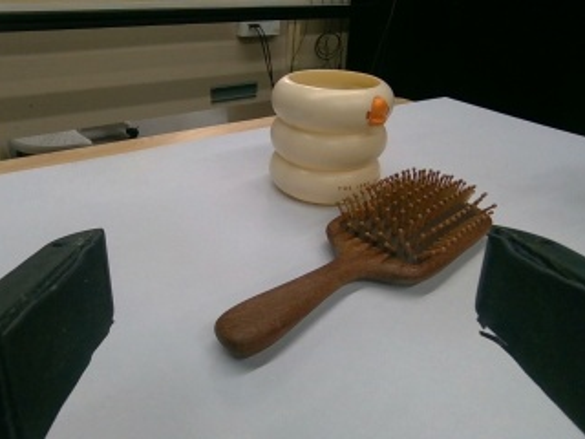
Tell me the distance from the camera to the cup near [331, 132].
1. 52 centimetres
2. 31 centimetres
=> 2
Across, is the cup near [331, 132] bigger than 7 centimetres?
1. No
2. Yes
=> 2
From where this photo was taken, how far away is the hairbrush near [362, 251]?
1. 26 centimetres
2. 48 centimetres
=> 1
